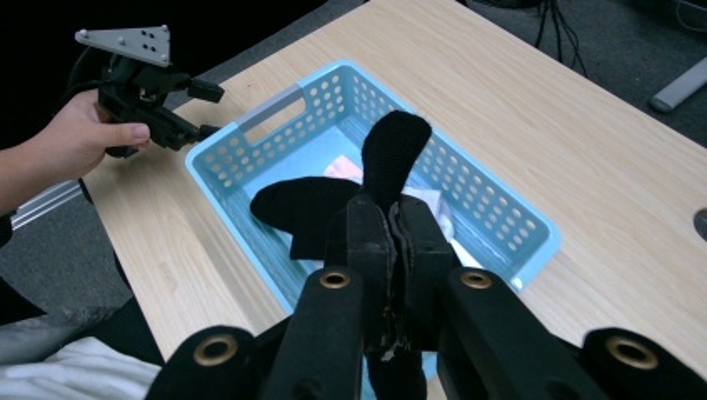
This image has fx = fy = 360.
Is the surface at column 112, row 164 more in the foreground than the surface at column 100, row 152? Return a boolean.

False

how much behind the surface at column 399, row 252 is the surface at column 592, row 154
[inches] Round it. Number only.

13

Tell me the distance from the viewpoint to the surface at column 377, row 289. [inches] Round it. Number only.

3

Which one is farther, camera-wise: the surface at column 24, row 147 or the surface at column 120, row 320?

surface at column 120, row 320

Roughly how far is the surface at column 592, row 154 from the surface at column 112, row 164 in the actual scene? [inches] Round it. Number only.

23

